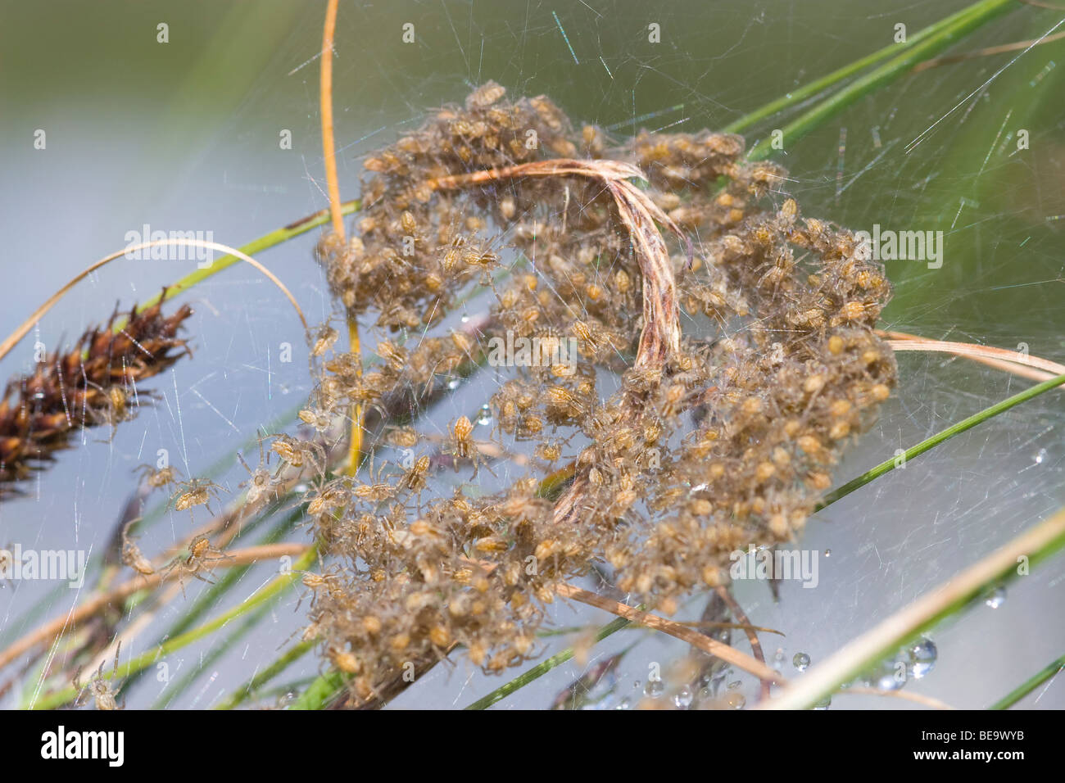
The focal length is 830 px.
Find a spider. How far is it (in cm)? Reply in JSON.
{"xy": [196, 560], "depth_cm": 8.0}
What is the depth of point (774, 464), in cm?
6.3
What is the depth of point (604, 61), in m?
0.087
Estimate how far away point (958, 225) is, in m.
0.083
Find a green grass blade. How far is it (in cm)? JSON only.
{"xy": [543, 667], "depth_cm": 7.2}
